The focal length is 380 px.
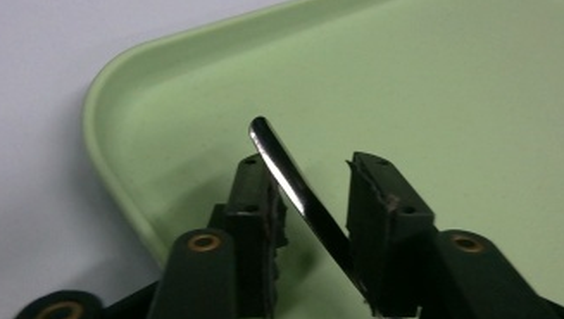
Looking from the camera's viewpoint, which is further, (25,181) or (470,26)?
(470,26)

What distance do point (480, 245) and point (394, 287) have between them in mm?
18

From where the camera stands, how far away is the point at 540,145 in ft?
0.621

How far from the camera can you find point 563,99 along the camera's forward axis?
22.3 cm

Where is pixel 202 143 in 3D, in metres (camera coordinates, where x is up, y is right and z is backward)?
(0.005, -0.026, -0.123)

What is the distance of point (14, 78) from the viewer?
0.379ft

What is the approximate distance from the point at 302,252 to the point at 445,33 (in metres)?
0.164

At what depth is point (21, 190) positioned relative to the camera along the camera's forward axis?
0.326 ft

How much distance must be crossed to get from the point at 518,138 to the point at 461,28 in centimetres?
7.8

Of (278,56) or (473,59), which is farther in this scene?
(473,59)

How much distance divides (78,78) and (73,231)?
0.176 ft

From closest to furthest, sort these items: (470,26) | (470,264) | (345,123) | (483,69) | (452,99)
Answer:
1. (470,264)
2. (345,123)
3. (452,99)
4. (483,69)
5. (470,26)

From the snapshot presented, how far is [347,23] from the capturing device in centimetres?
18.6

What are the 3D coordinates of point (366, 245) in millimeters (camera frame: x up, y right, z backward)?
(-19, 19, -82)

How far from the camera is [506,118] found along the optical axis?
192mm

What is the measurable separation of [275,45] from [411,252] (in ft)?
0.368

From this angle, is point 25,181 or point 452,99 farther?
point 452,99

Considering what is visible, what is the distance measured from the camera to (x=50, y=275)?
9.1 centimetres

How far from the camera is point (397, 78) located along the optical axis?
0.178 meters

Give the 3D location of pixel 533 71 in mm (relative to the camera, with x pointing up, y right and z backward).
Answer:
(53, 152, -227)

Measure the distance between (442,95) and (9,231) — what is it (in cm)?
17.9

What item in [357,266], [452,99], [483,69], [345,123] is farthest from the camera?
[483,69]

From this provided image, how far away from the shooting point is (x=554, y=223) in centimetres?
16.3
